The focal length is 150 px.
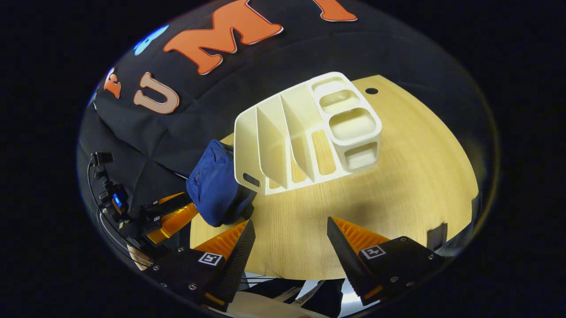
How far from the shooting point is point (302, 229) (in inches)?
12.44

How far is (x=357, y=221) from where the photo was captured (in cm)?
25.6

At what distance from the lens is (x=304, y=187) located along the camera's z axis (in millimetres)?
377

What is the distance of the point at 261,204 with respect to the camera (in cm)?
42.7

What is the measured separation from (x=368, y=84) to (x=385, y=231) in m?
0.60

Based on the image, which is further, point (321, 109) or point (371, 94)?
point (371, 94)

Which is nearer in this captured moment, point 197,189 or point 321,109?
point 321,109

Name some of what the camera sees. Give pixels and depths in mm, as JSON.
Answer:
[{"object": "bookshelf", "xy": [305, 137], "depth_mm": 442}, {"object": "schoolbag", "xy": [214, 185], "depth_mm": 434}]

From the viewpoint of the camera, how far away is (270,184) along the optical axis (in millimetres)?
446

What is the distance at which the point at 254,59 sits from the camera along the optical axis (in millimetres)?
362

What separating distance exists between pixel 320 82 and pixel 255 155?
1.037ft

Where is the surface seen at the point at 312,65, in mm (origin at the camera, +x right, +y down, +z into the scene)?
(111, -416, 409)

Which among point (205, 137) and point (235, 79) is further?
point (205, 137)

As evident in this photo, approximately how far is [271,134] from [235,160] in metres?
0.14

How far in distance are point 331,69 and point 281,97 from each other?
30.7cm

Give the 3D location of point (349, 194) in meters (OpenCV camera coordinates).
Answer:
(0.154, 0.086, 0.302)

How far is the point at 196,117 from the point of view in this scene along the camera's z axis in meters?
0.56

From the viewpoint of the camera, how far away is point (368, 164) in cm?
28.8
